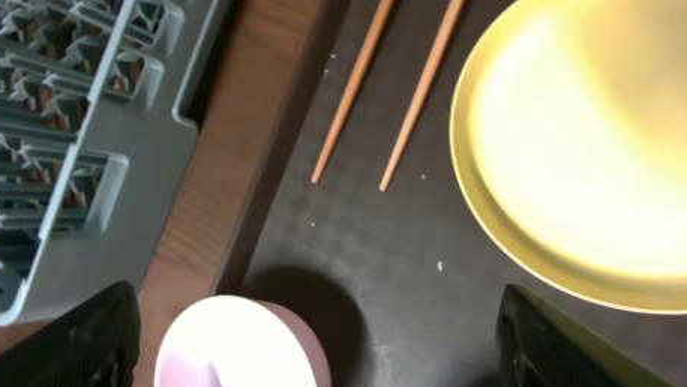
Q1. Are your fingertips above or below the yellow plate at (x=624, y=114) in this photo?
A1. Below

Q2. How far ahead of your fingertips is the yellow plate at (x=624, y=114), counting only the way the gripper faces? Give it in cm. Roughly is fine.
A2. 18 cm

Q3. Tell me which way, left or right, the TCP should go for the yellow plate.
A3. Right

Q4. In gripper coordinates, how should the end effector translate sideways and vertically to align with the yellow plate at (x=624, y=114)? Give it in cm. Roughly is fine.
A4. Right by 17 cm, down by 2 cm

